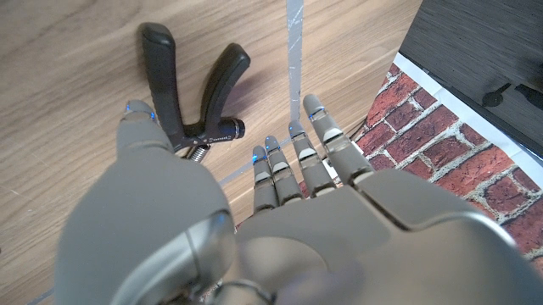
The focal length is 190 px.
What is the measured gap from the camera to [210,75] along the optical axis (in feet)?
0.597

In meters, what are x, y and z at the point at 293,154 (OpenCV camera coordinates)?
(0.058, -0.006, 0.411)

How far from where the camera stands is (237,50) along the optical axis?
0.165 metres

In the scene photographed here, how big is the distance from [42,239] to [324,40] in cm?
39.3

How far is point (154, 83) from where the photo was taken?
0.145 meters

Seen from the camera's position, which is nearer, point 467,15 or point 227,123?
point 227,123

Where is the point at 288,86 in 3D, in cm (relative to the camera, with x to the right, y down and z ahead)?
(2.9, -8.7, 25.1)

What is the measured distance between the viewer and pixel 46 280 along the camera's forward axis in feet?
0.916

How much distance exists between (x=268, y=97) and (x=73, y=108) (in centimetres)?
18.5

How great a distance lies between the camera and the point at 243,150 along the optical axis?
0.989 ft

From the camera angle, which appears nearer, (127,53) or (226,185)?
(127,53)

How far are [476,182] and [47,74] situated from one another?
2.452 ft

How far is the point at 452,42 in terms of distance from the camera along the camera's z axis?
1.113 m

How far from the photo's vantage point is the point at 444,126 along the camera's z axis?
1.718 feet

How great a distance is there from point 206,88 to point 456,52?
159.2 centimetres

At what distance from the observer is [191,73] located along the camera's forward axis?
17.1 cm

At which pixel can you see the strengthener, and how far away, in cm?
(163, 80), 14.4 cm
